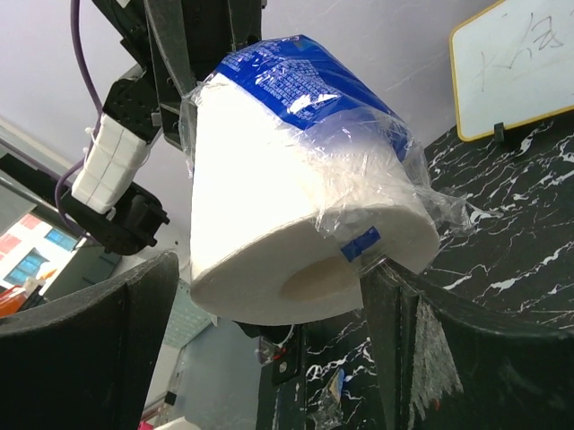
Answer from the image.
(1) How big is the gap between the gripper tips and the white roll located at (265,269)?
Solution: 0.8 in
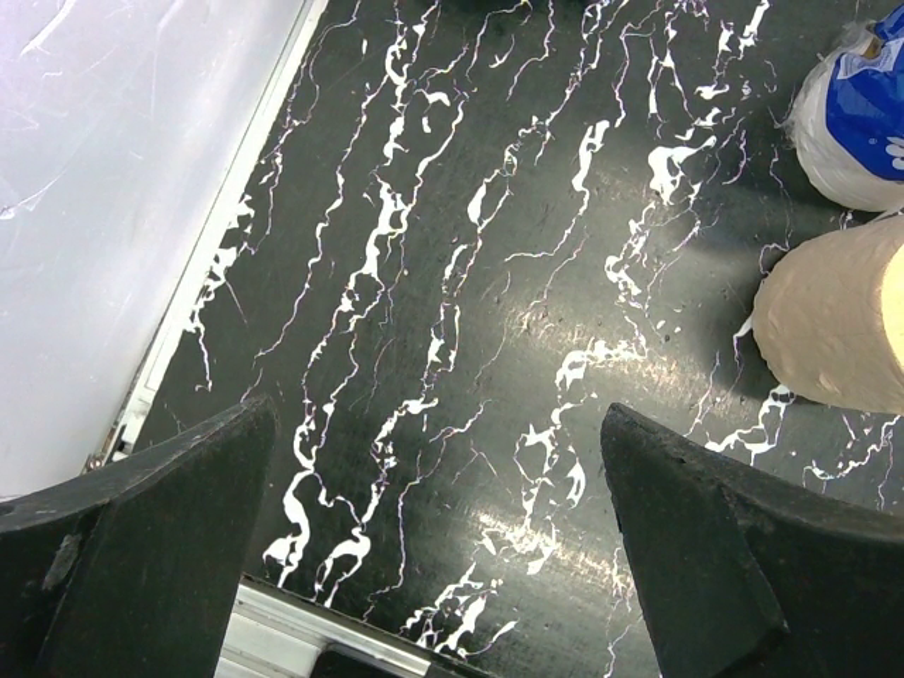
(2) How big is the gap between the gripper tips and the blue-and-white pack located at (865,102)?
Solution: 12.3 in
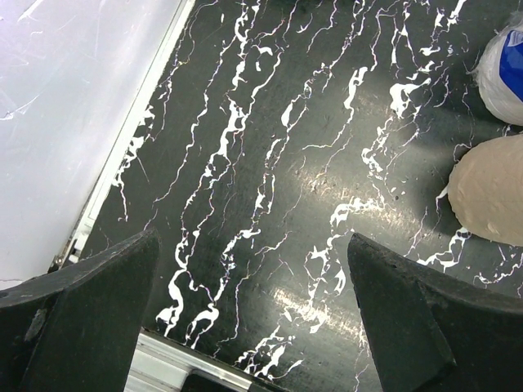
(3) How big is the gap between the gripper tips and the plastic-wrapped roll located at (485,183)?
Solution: 10.6 in
